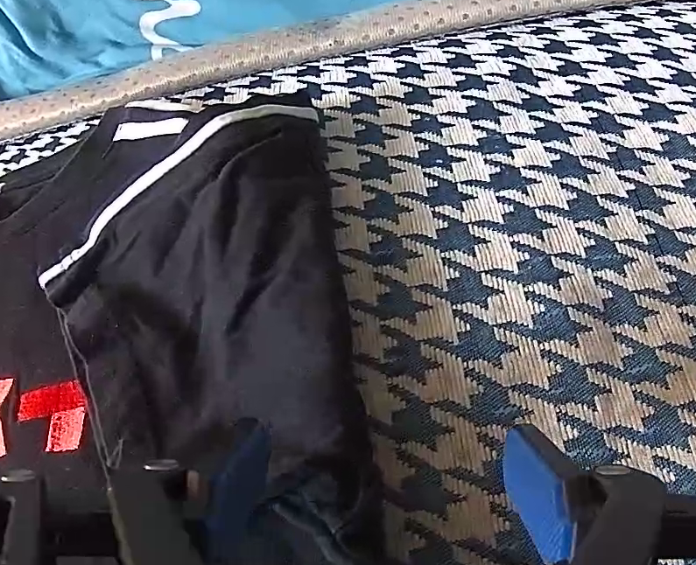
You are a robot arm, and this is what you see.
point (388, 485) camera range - 18 centimeters
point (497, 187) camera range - 24 centimeters
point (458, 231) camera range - 23 centimeters
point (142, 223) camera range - 24 centimeters
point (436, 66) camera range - 30 centimeters
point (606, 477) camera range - 9 centimeters
